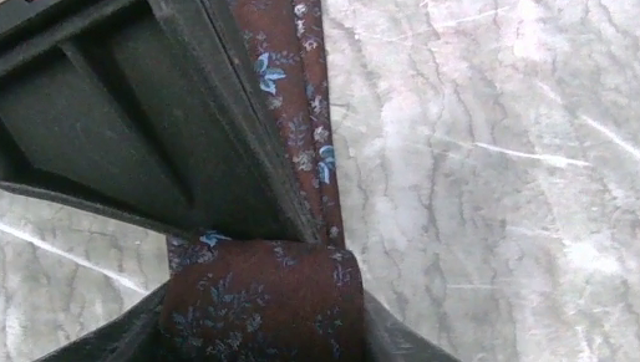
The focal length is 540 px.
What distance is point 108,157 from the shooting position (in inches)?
5.07

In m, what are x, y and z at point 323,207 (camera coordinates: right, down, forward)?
(0.001, 0.008, 0.158)

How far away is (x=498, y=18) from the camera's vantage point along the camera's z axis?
177mm

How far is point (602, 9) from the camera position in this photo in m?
0.174

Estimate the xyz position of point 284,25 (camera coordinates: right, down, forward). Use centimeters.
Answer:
(-1.2, -4.9, 17.5)

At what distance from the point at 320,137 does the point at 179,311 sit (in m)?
0.076

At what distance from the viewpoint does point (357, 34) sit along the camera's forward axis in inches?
7.17

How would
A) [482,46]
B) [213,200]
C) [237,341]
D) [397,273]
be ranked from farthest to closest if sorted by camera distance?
1. [482,46]
2. [397,273]
3. [213,200]
4. [237,341]

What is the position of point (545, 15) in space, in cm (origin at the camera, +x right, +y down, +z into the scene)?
(7.0, -5.1, 17.6)

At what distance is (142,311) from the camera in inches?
4.32

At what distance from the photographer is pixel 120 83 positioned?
11.9 centimetres

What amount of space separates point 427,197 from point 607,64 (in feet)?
0.219

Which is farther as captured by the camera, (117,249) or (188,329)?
(117,249)

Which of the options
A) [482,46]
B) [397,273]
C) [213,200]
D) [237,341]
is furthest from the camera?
[482,46]

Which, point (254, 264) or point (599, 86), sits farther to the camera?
point (599, 86)

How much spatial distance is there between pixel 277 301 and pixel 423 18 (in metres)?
0.113

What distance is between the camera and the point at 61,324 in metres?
0.161

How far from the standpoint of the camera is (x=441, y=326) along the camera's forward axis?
0.483 ft

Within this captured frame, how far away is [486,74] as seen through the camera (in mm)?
172

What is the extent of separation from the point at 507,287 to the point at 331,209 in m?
0.054

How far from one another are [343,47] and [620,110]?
0.085 meters

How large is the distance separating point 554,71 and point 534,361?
8.6cm
